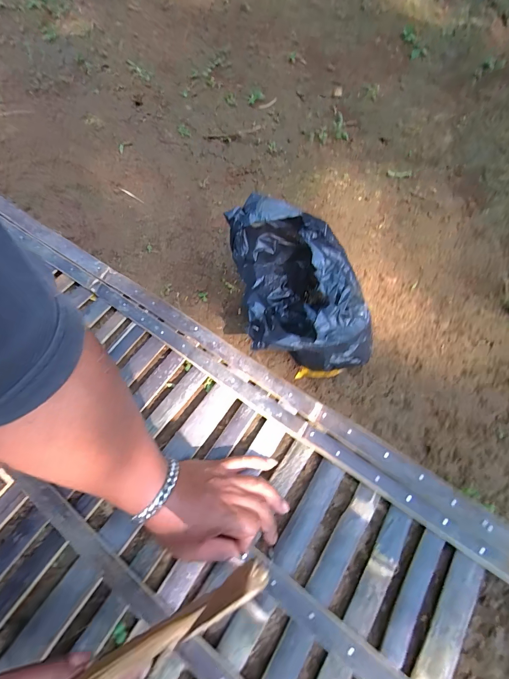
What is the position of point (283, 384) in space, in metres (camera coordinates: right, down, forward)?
(0.039, 0.060, 0.424)

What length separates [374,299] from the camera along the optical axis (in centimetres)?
48.8

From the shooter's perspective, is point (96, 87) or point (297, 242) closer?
point (297, 242)

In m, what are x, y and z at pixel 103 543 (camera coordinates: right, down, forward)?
(-0.172, 0.231, 0.358)

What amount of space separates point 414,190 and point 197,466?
587 millimetres

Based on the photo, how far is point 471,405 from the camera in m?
0.417

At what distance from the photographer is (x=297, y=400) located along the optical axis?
412mm

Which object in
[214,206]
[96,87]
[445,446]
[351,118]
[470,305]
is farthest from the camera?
[96,87]

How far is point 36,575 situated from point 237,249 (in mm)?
446

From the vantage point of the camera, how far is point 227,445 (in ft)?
1.319

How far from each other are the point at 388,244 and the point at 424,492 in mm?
380

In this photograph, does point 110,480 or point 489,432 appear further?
point 489,432

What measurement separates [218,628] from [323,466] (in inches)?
7.80

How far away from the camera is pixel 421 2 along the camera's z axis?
0.788 meters

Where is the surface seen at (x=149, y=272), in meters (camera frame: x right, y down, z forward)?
(-0.181, -0.115, 0.544)

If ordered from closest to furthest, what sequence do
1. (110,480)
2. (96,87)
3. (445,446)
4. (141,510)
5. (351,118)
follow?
1. (110,480)
2. (141,510)
3. (445,446)
4. (351,118)
5. (96,87)

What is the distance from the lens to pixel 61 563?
36.6 cm

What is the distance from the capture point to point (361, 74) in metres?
0.780

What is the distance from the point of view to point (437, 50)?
707 millimetres

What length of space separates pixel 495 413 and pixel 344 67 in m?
0.839

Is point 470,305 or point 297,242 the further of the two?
point 470,305

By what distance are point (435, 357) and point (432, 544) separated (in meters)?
0.231

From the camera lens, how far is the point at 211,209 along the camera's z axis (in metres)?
0.601
